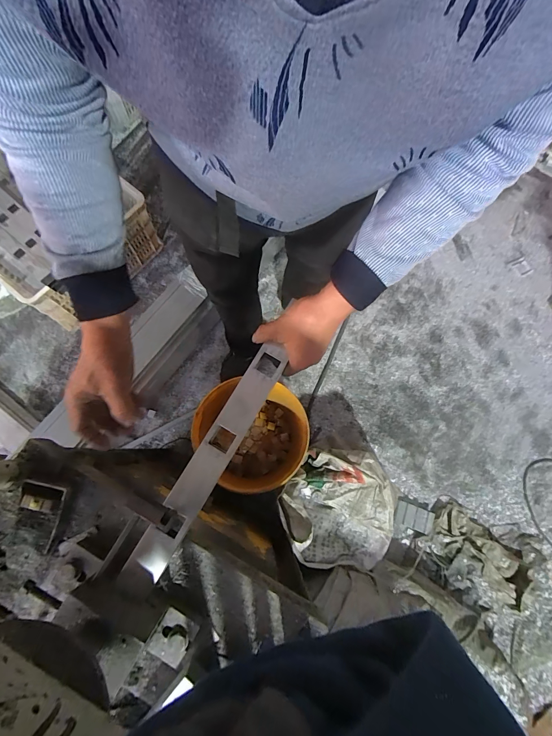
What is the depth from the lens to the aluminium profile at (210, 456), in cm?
40.1
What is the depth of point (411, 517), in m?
1.11
